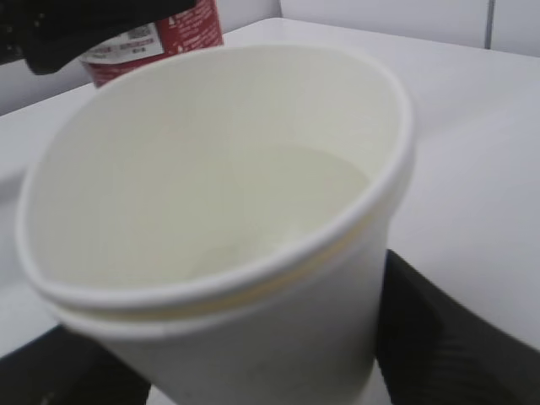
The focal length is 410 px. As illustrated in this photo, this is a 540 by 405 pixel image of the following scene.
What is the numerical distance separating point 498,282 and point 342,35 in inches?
18.90

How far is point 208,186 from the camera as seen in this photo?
0.412 feet

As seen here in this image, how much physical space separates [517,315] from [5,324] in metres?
0.28

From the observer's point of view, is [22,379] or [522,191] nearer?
[22,379]

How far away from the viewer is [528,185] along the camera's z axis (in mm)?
244

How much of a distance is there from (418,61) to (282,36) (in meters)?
0.29

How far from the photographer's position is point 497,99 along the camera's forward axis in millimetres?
337

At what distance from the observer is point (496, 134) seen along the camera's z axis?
29.6cm

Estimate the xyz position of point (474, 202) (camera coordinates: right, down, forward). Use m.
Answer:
(0.118, 0.009, 0.242)

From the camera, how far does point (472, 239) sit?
0.22 m

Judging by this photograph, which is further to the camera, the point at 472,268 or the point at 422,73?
the point at 422,73

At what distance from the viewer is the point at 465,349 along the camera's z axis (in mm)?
71

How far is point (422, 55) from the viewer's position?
1.503 feet

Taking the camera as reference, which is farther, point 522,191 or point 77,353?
point 522,191

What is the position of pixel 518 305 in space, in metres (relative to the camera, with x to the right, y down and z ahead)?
(0.107, 0.052, 0.181)

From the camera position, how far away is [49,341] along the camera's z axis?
7.4cm

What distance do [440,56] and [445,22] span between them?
2.21 inches

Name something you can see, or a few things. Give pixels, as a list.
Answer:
- cup (252, 278)
